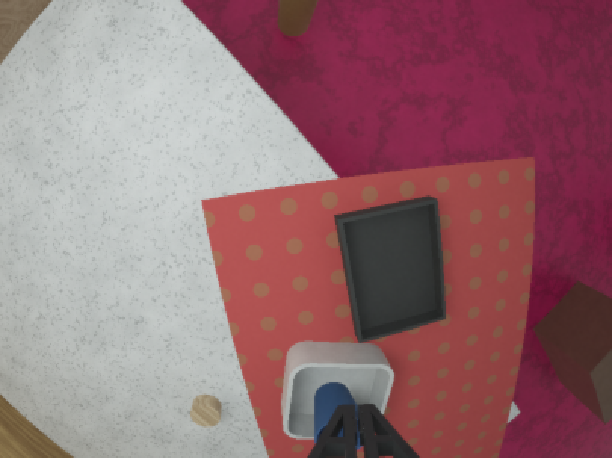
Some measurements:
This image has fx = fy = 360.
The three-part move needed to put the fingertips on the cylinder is one hundred seventy-three millimetres to the left, two hundred thirty-six millimetres down and two hundred seventy-eight millimetres forward.
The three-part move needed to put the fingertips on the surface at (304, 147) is thirty-five millimetres to the left, one hundred four millimetres up and three hundred five millimetres forward.
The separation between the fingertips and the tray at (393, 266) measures three hundred thirty-seven millimetres.
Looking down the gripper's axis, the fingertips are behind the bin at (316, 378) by three hundred twenty-two millimetres.
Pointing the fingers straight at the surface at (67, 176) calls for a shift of three hundred twenty-five millimetres to the left and eighty-four millimetres up.
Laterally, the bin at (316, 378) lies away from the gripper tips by twenty-three millimetres to the left.
